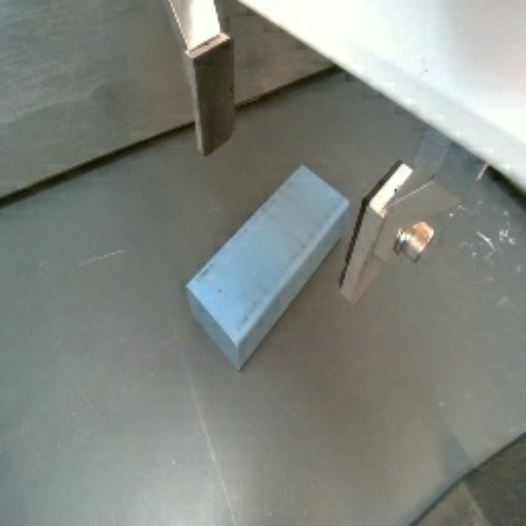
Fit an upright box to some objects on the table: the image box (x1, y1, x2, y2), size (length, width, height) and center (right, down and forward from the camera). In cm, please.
- blue rectangular block: [187, 166, 349, 370]; [10.1, 4.2, 2.6]; [0.6, 0.1, 19.6] cm

